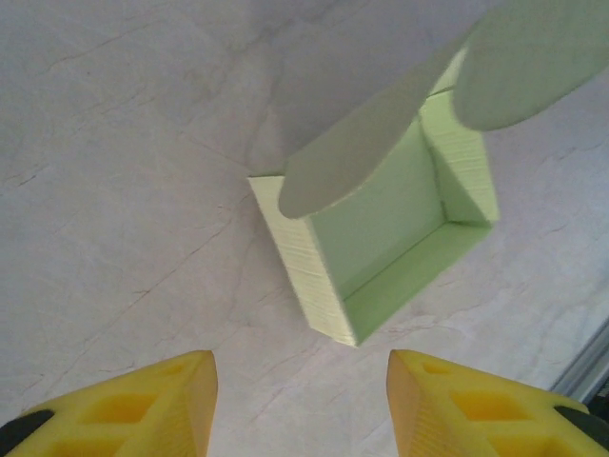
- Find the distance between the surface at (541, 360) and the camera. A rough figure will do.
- 13 inches
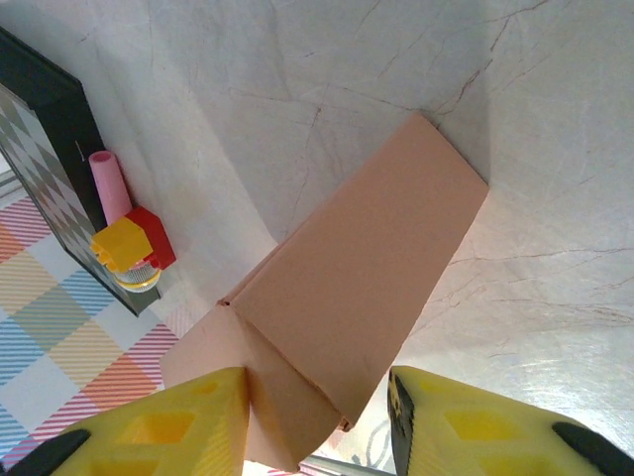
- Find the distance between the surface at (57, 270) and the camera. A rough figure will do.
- 28 inches
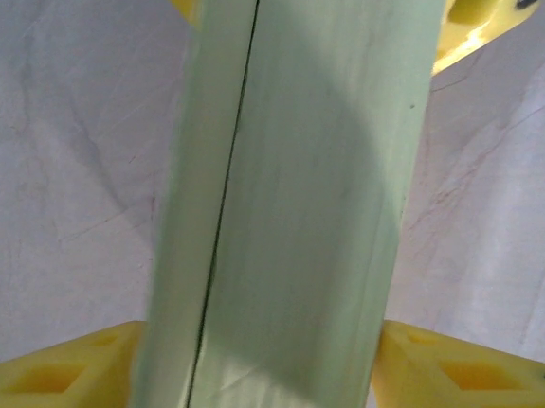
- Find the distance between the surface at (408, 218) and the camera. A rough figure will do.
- 7 inches
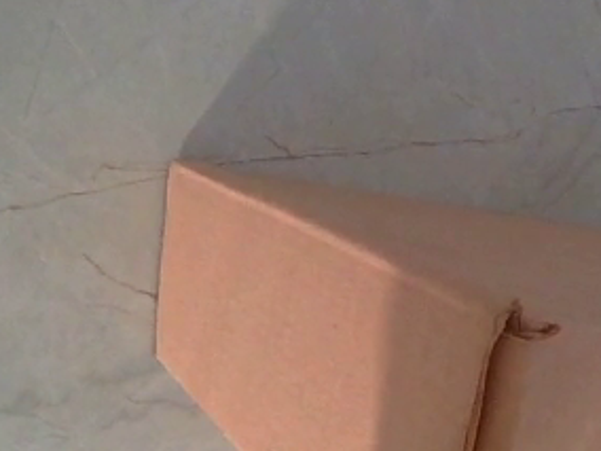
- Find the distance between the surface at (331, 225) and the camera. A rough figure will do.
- 5 inches
